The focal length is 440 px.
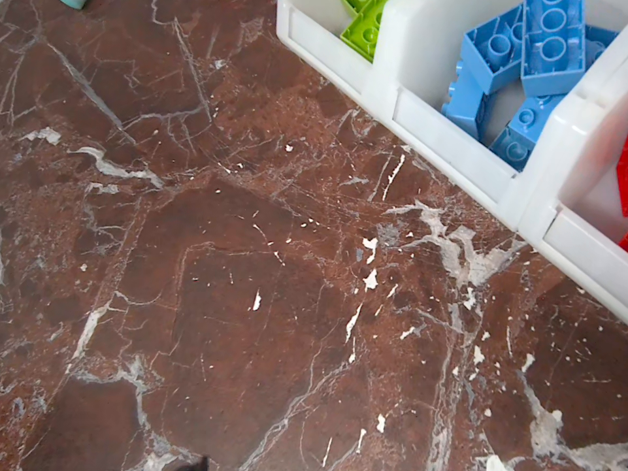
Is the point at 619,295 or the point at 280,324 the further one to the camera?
the point at 280,324

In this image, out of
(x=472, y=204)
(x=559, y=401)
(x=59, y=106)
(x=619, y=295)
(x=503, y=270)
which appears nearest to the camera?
(x=619, y=295)

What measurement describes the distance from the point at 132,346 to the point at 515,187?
28.7 cm

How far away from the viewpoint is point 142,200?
406 mm

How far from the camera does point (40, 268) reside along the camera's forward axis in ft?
1.410

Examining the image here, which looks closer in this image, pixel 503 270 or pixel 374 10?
pixel 503 270

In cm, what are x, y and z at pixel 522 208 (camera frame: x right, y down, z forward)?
(11.0, -1.4, 21.6)

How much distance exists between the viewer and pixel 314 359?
28.8 cm

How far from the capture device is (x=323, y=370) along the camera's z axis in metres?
0.282

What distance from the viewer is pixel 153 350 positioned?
1.139 feet

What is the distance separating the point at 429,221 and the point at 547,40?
12.3 cm

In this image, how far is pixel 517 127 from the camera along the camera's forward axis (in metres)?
0.235

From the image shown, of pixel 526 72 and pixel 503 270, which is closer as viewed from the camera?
pixel 526 72

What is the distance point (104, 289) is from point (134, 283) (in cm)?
2.8

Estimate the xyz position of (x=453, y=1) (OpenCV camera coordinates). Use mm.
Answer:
(85, -133, 254)

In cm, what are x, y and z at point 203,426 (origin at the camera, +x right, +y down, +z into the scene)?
(-6.6, 11.4, 30.8)

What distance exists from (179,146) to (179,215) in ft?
0.208

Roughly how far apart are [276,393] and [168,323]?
0.102 meters

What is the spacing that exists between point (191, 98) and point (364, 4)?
0.173m

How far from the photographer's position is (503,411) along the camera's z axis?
8.84 inches

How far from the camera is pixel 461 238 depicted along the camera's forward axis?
0.268 m

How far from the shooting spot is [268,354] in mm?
304

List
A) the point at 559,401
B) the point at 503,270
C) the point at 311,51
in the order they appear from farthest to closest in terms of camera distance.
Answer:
the point at 311,51
the point at 503,270
the point at 559,401
